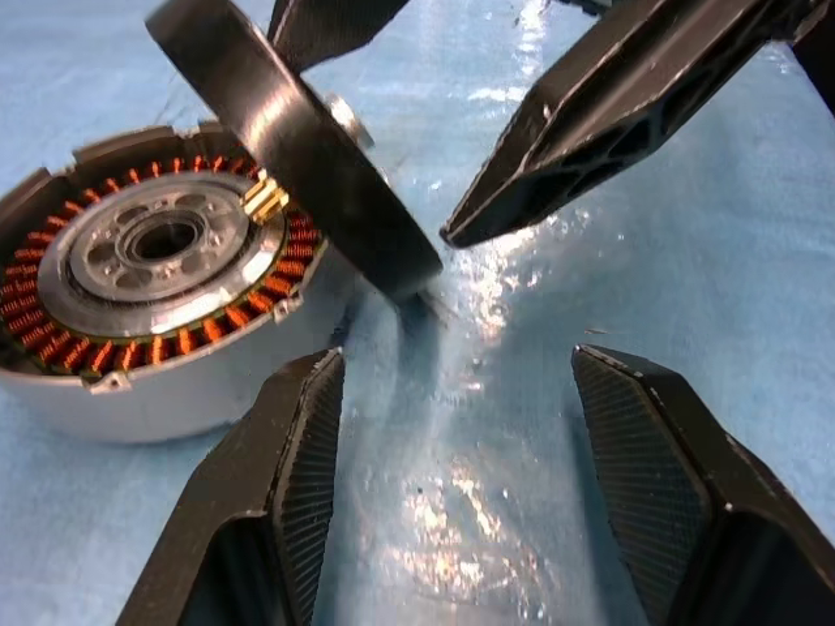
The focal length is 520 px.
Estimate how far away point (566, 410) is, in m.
0.126
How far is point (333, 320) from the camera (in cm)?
12.6
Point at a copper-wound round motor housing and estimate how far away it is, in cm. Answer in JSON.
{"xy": [151, 307], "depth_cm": 11.3}
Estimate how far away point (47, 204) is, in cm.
13.8
